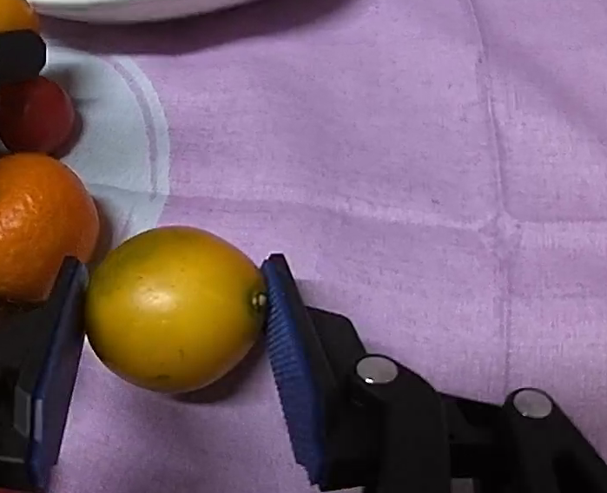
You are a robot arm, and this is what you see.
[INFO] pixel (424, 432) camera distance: 3 in
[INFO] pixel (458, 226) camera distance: 6 in
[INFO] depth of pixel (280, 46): 7 in
